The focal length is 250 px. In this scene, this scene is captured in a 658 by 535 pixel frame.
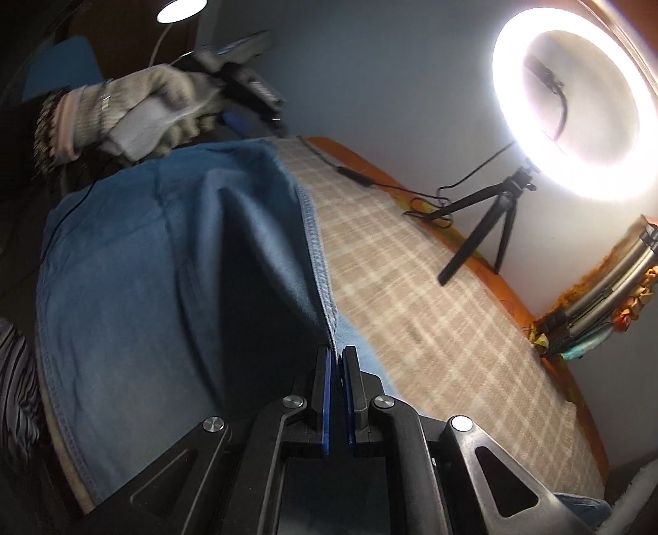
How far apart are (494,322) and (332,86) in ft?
1.89

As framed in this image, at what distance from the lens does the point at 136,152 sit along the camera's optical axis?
15.0 cm

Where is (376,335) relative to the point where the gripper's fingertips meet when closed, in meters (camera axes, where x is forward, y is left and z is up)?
(0.126, -0.047, -0.018)

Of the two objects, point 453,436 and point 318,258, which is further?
point 318,258

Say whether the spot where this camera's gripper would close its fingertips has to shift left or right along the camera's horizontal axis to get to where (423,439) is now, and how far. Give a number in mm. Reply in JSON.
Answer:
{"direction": "right", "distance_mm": 24}

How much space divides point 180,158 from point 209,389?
36.3 centimetres

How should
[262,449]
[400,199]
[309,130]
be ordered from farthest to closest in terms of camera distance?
[309,130] → [400,199] → [262,449]

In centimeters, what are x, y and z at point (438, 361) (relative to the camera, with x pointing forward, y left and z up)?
(25.4, -12.1, -8.7)

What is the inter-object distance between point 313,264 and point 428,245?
28.1cm

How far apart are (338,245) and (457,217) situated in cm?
23.9

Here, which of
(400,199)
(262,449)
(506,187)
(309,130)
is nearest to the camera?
(262,449)

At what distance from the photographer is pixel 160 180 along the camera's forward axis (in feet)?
0.96

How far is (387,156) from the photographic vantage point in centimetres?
44.4

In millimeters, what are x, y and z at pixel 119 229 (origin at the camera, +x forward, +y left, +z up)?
(232, 268, 67)

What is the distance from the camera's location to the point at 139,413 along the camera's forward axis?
14.1cm

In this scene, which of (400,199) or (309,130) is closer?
(400,199)

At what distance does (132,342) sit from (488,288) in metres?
0.48

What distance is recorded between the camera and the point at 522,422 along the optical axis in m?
0.23

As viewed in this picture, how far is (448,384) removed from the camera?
240 mm

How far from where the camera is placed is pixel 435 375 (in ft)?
0.80

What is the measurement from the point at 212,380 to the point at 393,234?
30.1 cm

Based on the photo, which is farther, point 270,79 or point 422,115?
point 270,79

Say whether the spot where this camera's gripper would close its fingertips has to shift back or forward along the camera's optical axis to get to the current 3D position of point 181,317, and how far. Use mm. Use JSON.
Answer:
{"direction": "forward", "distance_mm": 70}

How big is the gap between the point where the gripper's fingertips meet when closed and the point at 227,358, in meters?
0.10

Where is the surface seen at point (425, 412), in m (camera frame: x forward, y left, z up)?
(0.216, -0.095, -0.129)

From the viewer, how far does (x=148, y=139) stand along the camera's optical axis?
15.3cm

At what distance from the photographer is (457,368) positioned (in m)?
0.26
